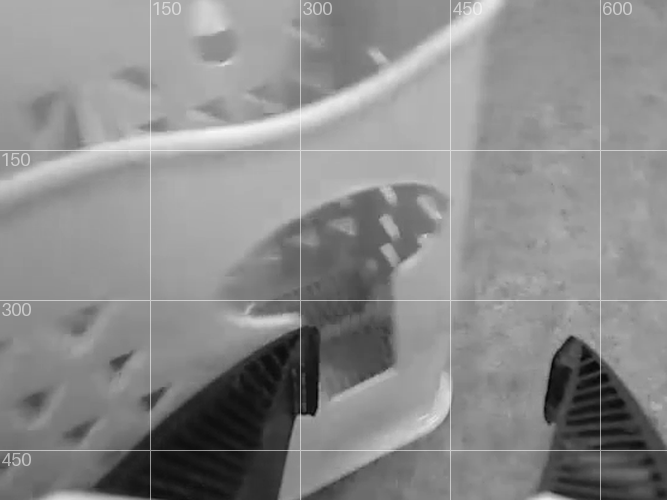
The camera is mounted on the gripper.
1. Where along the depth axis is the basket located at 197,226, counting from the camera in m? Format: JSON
{"estimate_m": 0.094}
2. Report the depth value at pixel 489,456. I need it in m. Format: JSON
{"estimate_m": 0.195}
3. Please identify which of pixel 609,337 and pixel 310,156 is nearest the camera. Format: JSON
{"estimate": "pixel 310,156"}
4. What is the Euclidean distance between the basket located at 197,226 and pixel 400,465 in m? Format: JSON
{"estimate_m": 0.139}
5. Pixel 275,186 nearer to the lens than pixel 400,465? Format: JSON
{"estimate": true}
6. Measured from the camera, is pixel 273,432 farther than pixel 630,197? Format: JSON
{"estimate": false}
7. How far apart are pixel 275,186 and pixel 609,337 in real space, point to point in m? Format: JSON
{"estimate_m": 0.182}
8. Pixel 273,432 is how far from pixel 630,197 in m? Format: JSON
{"estimate_m": 0.242}
